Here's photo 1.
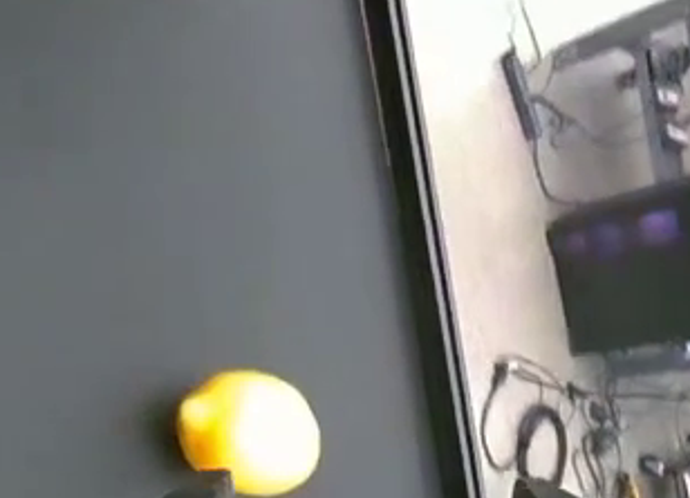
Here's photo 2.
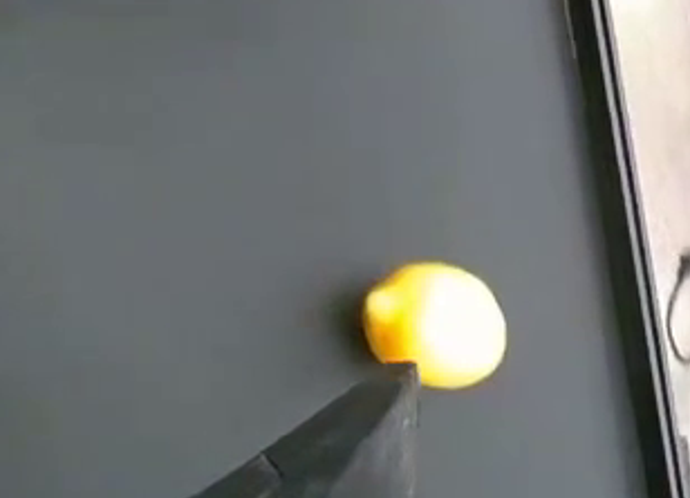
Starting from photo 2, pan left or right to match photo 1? right
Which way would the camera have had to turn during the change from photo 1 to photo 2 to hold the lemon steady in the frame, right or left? right
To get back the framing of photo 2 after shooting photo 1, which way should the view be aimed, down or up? down
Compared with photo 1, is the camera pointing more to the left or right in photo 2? left
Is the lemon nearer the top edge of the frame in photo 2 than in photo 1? yes
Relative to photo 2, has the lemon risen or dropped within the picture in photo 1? dropped
